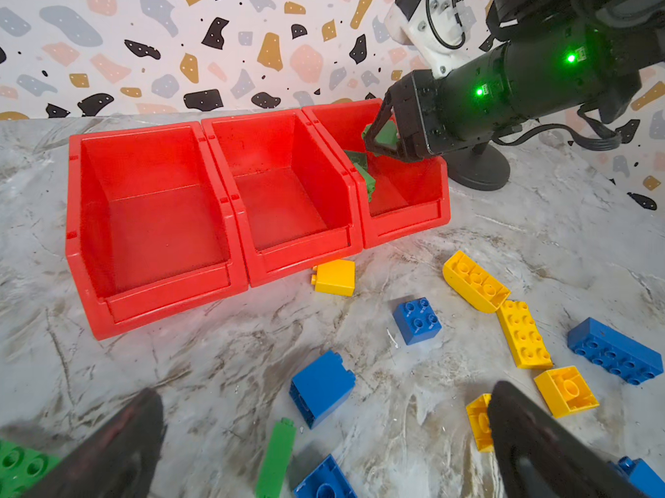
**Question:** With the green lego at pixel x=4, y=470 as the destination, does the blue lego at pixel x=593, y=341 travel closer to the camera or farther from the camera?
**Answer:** closer

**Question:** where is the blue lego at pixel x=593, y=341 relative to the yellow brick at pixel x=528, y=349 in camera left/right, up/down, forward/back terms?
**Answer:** 0.060 meters right; 0.008 meters up; 0.003 meters back

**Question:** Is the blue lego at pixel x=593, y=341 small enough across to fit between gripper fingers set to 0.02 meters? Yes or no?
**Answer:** no

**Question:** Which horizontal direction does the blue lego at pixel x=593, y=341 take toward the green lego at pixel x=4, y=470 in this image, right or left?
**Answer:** left

